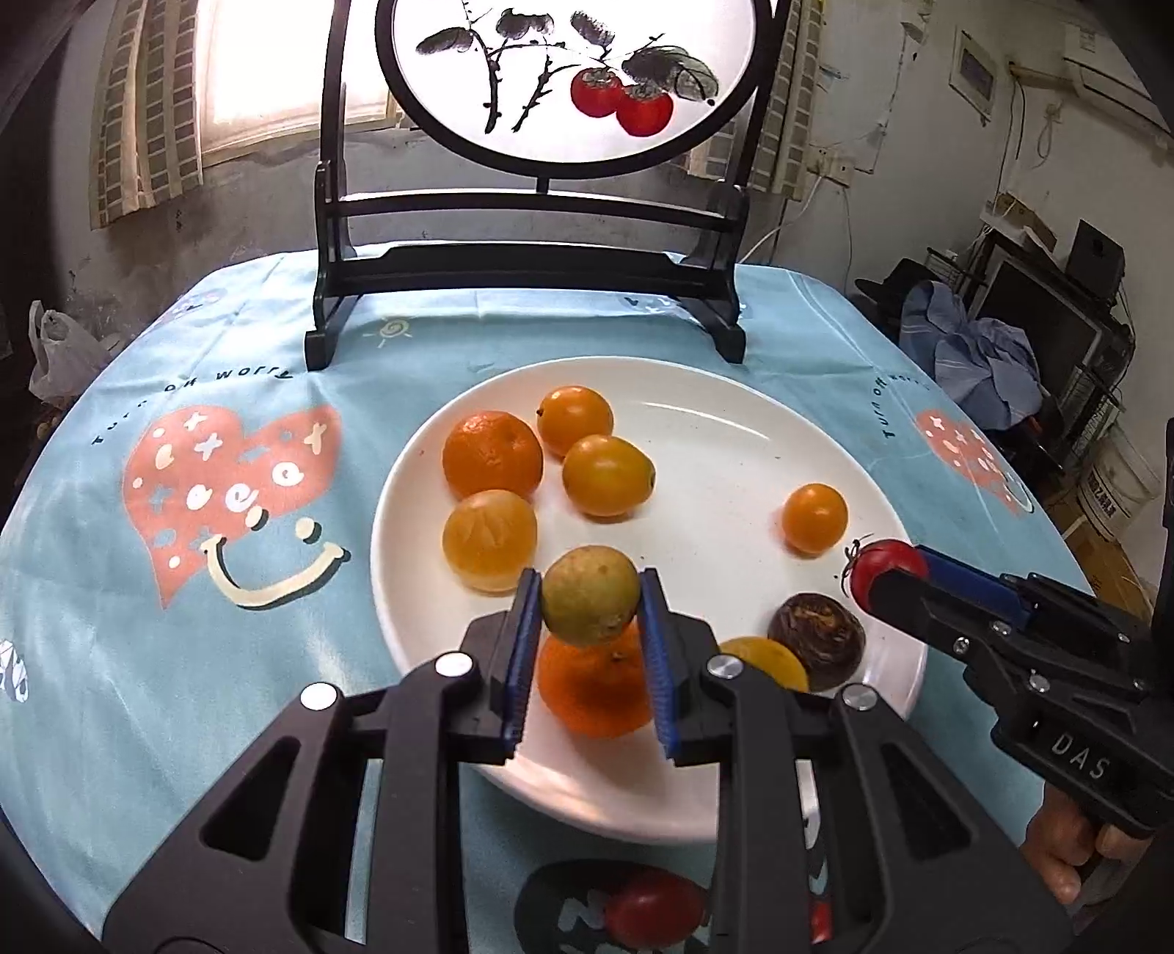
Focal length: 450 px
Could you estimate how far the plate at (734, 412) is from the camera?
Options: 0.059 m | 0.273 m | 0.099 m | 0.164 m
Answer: 0.273 m
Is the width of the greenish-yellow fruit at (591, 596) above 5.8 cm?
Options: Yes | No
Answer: No
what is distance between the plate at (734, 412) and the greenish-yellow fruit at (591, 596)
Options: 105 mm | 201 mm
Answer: 201 mm
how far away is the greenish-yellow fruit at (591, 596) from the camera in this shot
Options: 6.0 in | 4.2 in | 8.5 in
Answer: 4.2 in
